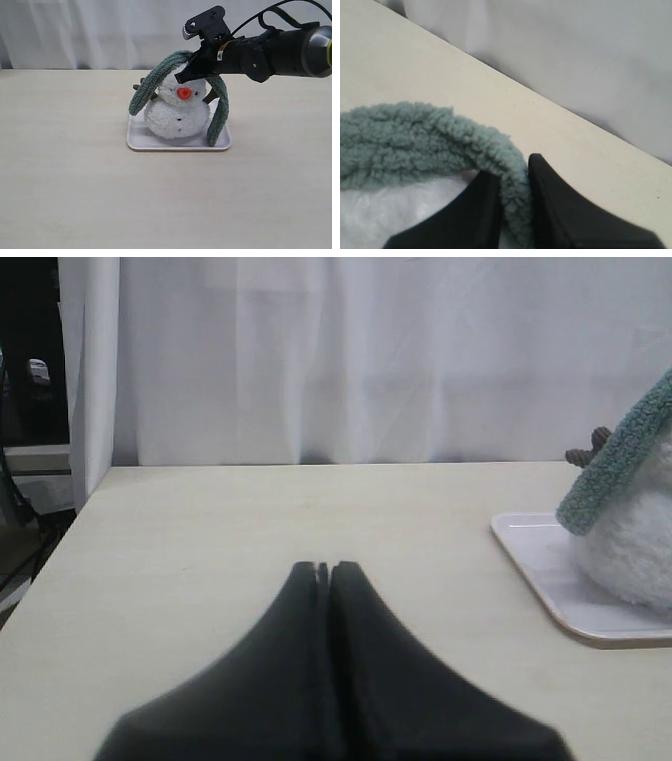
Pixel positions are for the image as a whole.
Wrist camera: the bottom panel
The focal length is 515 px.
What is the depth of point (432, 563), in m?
0.510
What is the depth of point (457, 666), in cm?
38.9
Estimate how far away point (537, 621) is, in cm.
43.8
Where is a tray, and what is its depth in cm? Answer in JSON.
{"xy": [545, 581], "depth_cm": 48.4}
